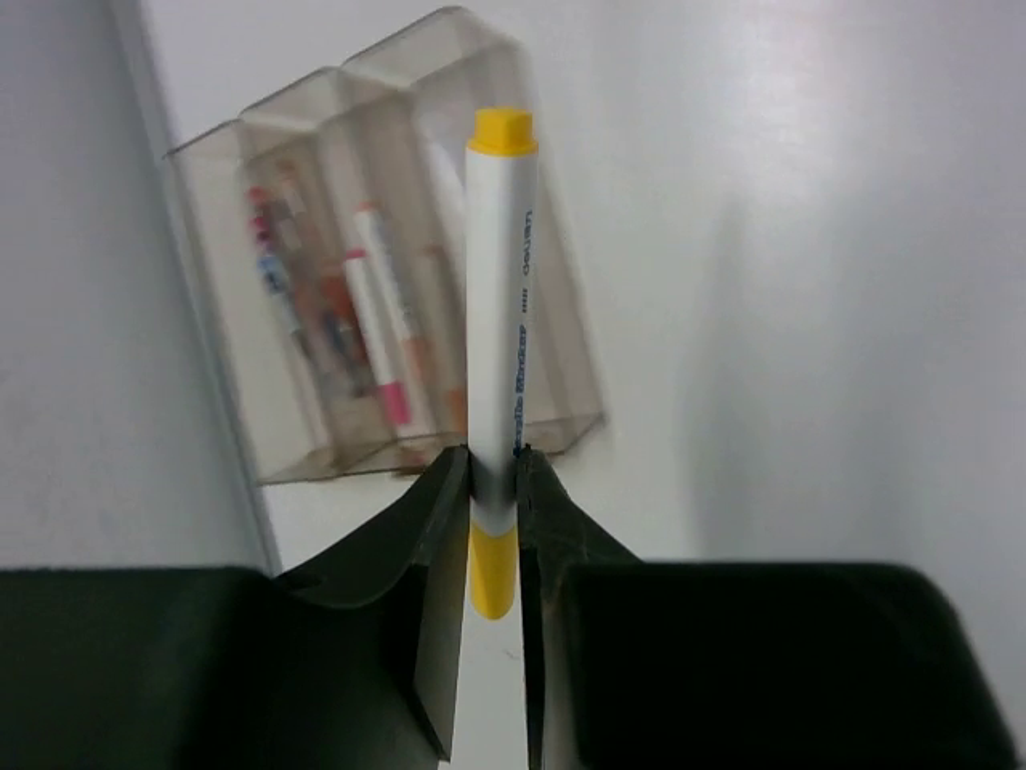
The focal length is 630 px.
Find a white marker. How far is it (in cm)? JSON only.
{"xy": [504, 148], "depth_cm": 9.7}
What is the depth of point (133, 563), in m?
0.511
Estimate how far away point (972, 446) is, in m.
0.297
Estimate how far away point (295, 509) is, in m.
0.523
